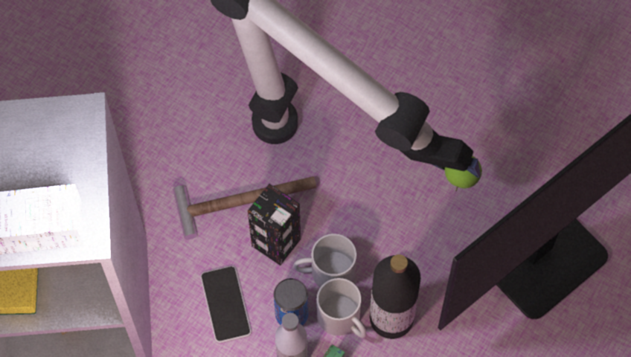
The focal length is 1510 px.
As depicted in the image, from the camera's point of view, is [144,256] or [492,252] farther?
[144,256]

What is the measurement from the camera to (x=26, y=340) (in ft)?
9.70

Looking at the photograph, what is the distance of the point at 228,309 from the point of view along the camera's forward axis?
117.68 inches

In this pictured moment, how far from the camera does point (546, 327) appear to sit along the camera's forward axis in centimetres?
298.0

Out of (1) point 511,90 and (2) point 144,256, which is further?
(1) point 511,90

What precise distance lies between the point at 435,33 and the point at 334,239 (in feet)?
1.83

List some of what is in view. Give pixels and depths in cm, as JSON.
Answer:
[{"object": "can", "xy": [291, 300], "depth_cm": 287.7}, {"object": "box", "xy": [274, 224], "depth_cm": 286.7}]

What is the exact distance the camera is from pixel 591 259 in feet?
9.93

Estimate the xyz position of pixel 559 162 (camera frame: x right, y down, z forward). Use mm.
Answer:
(506, -33, 3125)

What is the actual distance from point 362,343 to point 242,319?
0.24 meters

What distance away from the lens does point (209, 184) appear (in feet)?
10.20

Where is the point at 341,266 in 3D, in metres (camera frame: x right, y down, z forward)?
(0.053, 0.177, 3.030)

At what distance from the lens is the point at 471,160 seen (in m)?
2.84

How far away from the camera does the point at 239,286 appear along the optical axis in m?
3.01

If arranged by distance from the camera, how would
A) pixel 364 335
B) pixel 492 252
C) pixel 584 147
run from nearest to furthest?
pixel 492 252
pixel 364 335
pixel 584 147

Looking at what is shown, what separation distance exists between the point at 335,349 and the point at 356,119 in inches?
21.07

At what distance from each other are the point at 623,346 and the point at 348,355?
53.9 cm

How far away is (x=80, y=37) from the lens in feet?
10.66
